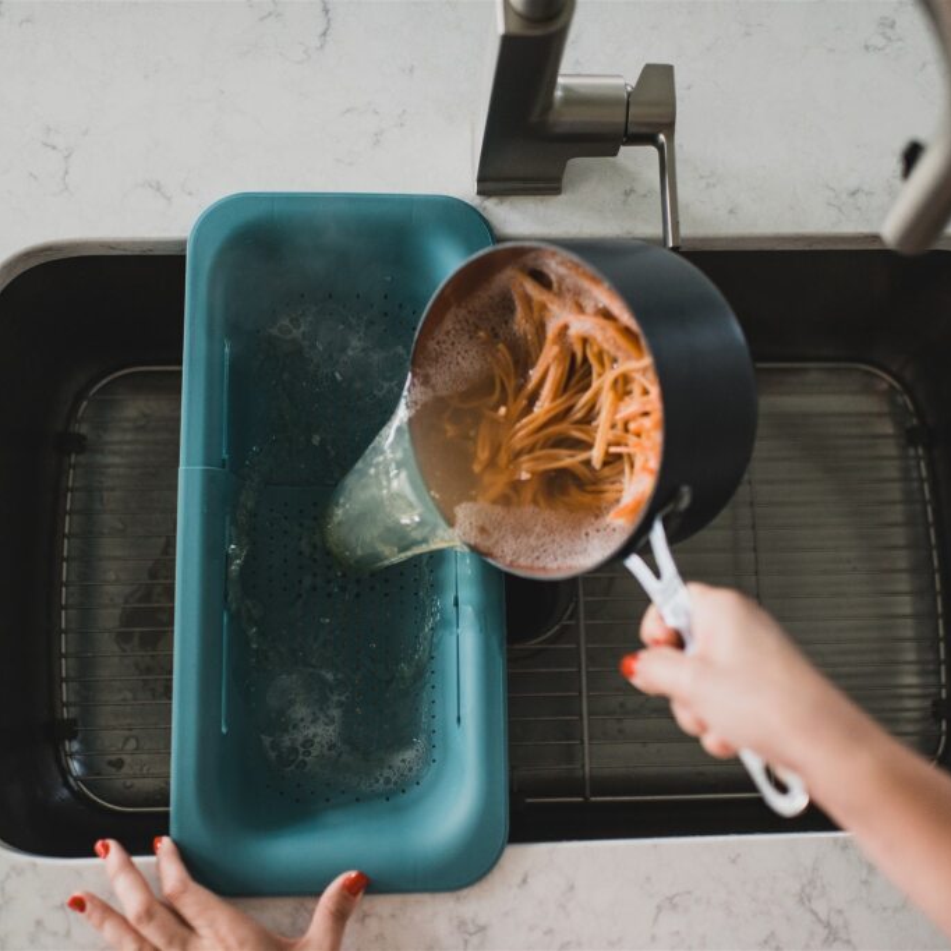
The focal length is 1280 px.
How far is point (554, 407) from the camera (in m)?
0.734
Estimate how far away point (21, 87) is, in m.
0.896
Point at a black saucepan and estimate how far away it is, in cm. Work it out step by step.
Pixel: (679, 367)
Edge pixels: (537, 243), (739, 481)
Span in pixels = √((739 - 537)² + (481 - 243)²) = 312 px
Physical span ≈ 15.5 cm
Depth = focal length × physical span / span in pixels = 1280 × 15.5 / 312 = 63.6 cm
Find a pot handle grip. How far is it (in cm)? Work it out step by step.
Pixel: (678, 619)
Edge pixels: (653, 525), (792, 817)
Span in pixels = √((792 - 653)² + (817 - 525)²) = 323 px
Physical span ≈ 15.8 cm
Depth = focal length × physical span / span in pixels = 1280 × 15.8 / 323 = 62.6 cm
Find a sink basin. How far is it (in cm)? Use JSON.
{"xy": [815, 536], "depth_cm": 102.7}
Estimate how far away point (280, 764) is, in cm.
89.1
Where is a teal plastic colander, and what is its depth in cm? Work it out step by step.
Pixel: (262, 583)
Edge pixels: (297, 194), (342, 870)
Span in pixels = √((342 - 297)² + (870 - 194)²) = 677 px
Physical span ≈ 46.7 cm
Depth = focal length × physical span / span in pixels = 1280 × 46.7 / 677 = 88.3 cm
